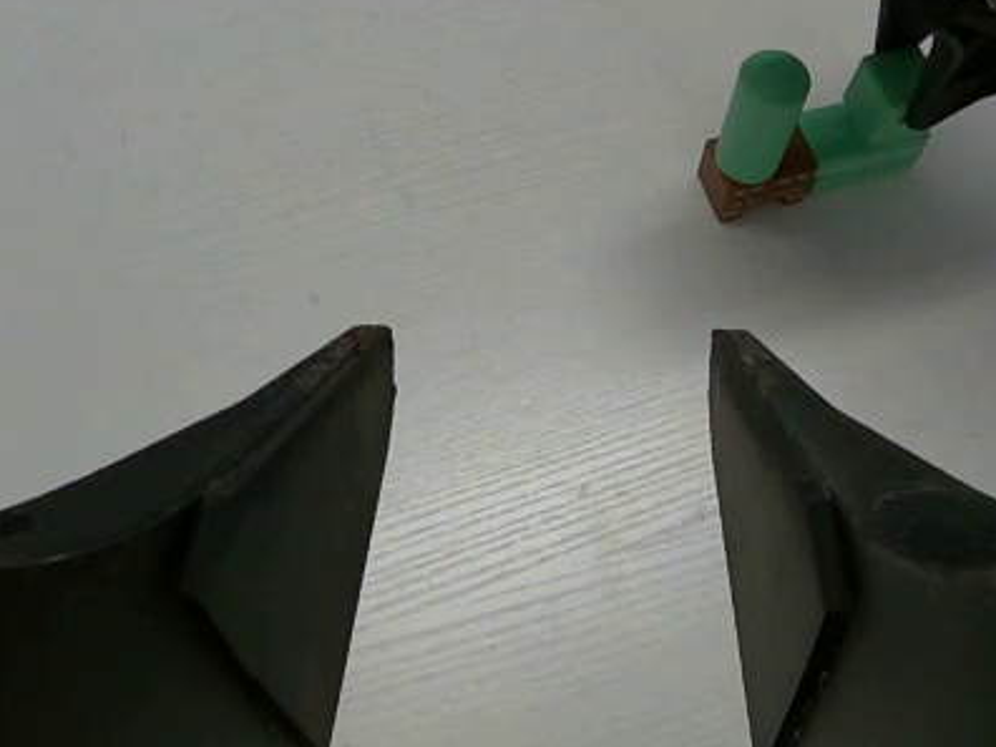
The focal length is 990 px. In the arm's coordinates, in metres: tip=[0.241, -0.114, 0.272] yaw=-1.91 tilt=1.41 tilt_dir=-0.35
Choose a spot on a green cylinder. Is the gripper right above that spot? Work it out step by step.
Green cylinder: pixel (770, 84)
Spot straight below the gripper: (514, 627)
Offset right in the image ≈ 0.091 m
Offset up in the image ≈ 0.192 m
Image right, in the arm's axes = (cos(yaw), sin(yaw)) = (cos(-1.91), sin(-1.91)) = (-0.333, -0.943)
Image up, in the arm's axes = (-sin(yaw), cos(yaw)) = (0.943, -0.333)
Move = offset right · image right + offset up · image up = 0.091 · (-0.333, -0.943) + 0.192 · (0.943, -0.333) = (0.151, -0.150) m
Target = tip + move = (0.241, -0.114) + (0.151, -0.150) = (0.392, -0.264) m
Distance to move = √(0.151² + (-0.150)²) = 0.213 m
Lined up (within 0.02 m)? 0.213 ≥ 0.02, so no
